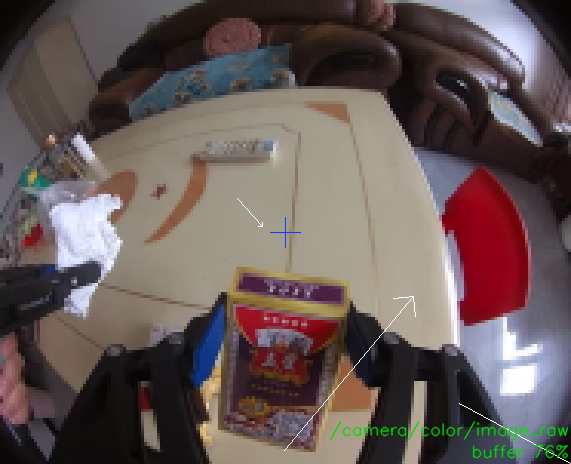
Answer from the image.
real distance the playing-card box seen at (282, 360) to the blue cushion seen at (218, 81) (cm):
108
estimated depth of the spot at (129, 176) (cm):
39
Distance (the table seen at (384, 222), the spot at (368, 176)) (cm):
8
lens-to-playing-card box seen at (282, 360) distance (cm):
9
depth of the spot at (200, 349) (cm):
7
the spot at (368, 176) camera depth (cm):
30
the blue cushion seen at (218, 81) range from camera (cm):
78
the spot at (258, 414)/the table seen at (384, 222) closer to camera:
spot at (258, 414)
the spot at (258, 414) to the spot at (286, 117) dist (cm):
48
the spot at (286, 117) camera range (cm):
41
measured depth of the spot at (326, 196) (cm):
29
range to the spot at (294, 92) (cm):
48
